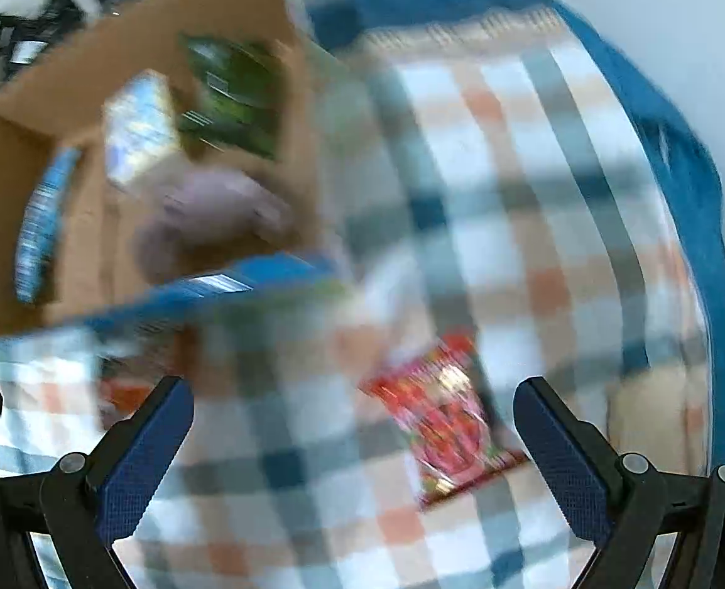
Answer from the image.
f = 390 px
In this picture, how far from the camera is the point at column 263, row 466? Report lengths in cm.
24.3 cm
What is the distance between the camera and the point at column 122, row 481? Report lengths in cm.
6.3 cm
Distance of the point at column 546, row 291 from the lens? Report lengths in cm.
24.5 cm
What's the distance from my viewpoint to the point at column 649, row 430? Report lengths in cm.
22.5 cm
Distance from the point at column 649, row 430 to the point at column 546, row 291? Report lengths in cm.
14.6 cm
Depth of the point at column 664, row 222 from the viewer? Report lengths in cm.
23.5 cm
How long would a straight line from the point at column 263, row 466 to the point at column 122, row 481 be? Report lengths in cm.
19.7 cm
